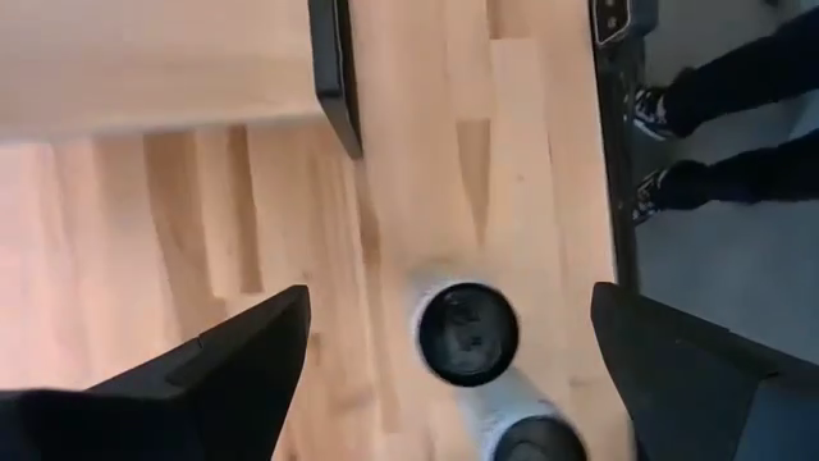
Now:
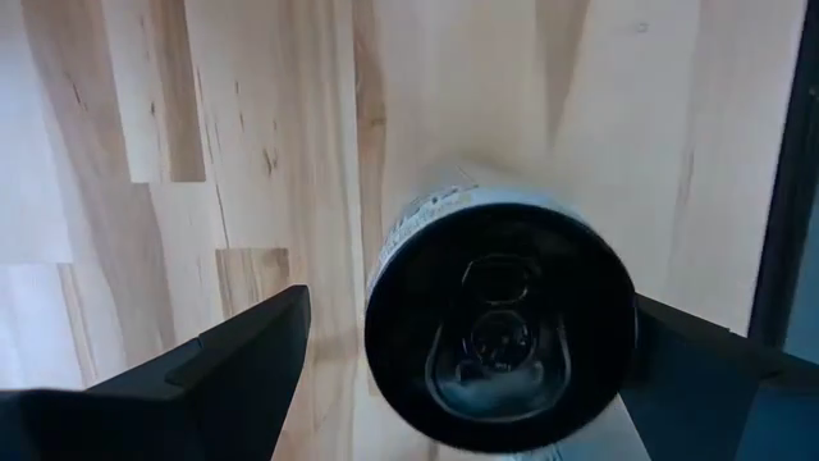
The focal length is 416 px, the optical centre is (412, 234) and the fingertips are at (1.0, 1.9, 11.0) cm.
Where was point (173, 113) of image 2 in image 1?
[243, 251]
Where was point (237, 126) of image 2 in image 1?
[285, 257]
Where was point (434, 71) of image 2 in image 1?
[407, 215]
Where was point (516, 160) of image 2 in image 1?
[463, 259]
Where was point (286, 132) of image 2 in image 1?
[316, 259]
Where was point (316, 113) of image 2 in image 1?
[336, 246]
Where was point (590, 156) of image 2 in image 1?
[506, 251]
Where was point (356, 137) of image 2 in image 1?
[362, 258]
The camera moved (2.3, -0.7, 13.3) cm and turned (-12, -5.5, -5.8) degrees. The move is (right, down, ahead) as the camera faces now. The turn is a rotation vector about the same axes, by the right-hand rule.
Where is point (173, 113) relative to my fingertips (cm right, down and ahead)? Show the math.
Match in image 1: (243, 251)
Lens distortion: small
Corrected for the turn = (243, 251) rotated by (12, 5.5, 5.8) degrees = (289, 149)
Parallax in x = 289 - 173 = 116 px
Pixels from centre = 289 - 412 = -123 px
Depth = (focal length × move right - pixels from centre × move ahead) / parallax = (416 × 2.3 - (-123) × 13.3) / 116 = (956.8 - (-1635.9)) / 116 = 2592.7 / 116 = 22.4 cm
Right of the camera ≈ -13.0 cm
Down from the camera ≈ -6.6 cm
Offset = (right, down, depth) - fingertips = (-13.0, -6.6, 22.4) - (1.0, 1.9, 11.0) = (-14.0, -8.5, 11.4) cm
Would closing now pinch that exact spot? no
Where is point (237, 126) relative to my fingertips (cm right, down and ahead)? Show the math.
Match in image 1: (285, 257)
Lens distortion: small
Corrected for the turn = (285, 257) rotated by (12, 5.5, 5.8) degrees = (329, 159)
Parallax in x = 329 - 237 = 92 px
Pixels from centre = 329 - 412 = -83 px
Depth = (focal length × move right - pixels from centre × move ahead) / parallax = (416 × 2.3 - (-83) × 13.3) / 92 = (956.8 - (-1103.9)) / 92 = 2060.7 / 92 = 22.4 cm
Right of the camera = (x - centre x) × depth / focal length = (237 - 412) × 22.4 / 416 = -9.4 cm
Down from the camera = (y - centre y) × depth / focal length = (126 - 234) × 22.4 / 416 = -5.8 cm
Offset = (right, down, depth) - fingertips = (-9.4, -5.8, 22.4) - (1.0, 1.9, 11.0) = (-10.4, -7.7, 11.4) cm
Would closing now pinch that exact spot? no
